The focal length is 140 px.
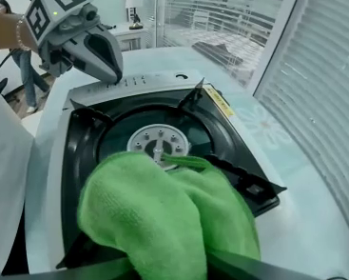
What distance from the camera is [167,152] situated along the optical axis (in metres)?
0.161

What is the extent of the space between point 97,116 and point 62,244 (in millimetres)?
149

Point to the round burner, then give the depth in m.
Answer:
(157, 139), 0.171 m

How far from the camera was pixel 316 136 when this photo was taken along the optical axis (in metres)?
0.261

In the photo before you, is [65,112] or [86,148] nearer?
[86,148]

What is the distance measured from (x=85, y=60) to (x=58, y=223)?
0.223 metres

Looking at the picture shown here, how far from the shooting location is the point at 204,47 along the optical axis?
63.1 centimetres

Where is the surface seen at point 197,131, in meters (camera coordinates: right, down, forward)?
(0.028, -0.012, 0.180)

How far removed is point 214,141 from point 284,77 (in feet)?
1.113

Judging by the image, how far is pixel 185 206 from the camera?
85 mm

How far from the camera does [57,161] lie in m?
0.144

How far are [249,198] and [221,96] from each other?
7.02 inches

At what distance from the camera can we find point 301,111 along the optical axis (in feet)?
0.969

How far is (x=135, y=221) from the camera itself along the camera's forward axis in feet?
0.229

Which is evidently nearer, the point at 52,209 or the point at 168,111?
the point at 52,209

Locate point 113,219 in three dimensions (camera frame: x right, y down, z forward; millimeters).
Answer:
(-36, 44, 72)

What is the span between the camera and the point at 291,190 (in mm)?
215

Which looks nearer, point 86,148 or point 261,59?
point 86,148
